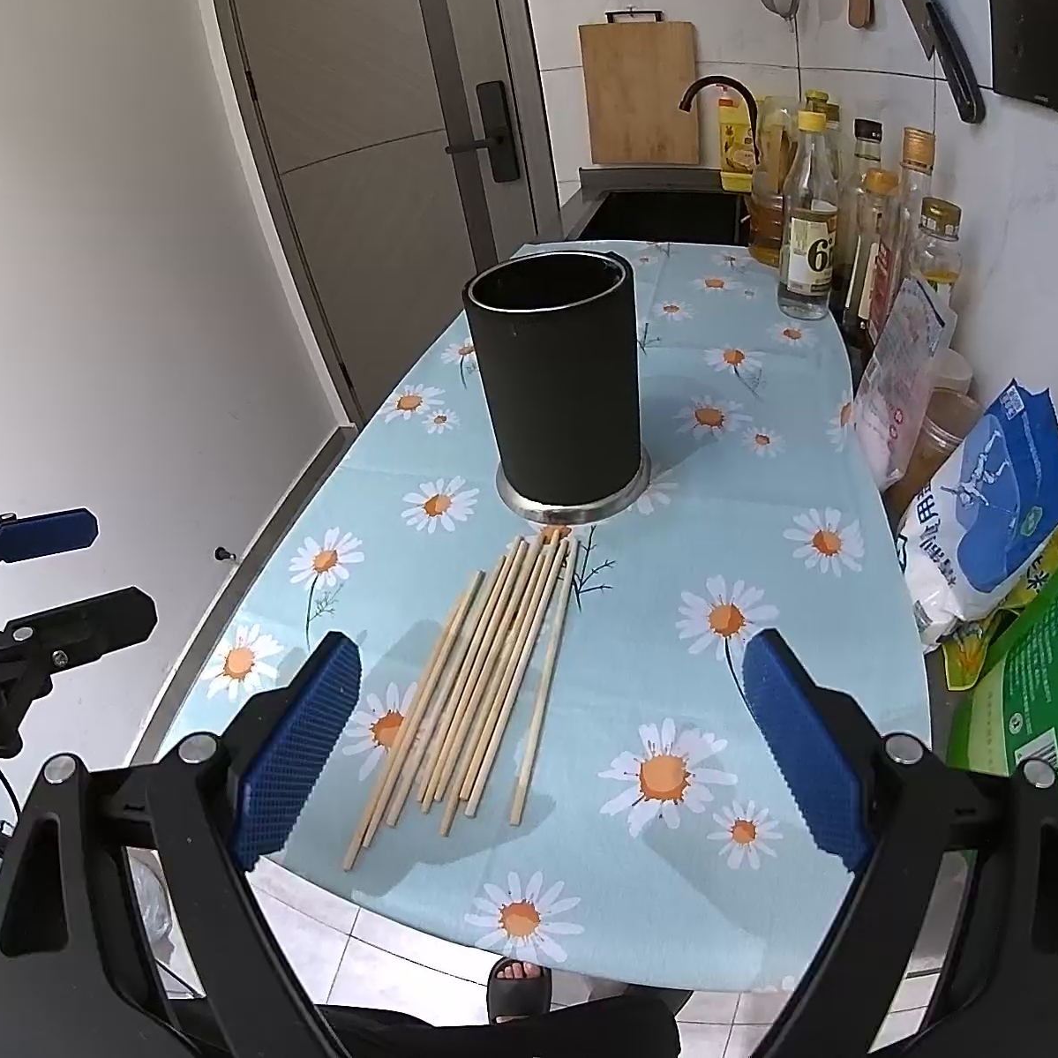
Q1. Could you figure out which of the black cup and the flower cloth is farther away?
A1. black cup

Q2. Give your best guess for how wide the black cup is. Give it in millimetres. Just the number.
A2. 99

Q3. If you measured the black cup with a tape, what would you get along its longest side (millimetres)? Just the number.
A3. 195

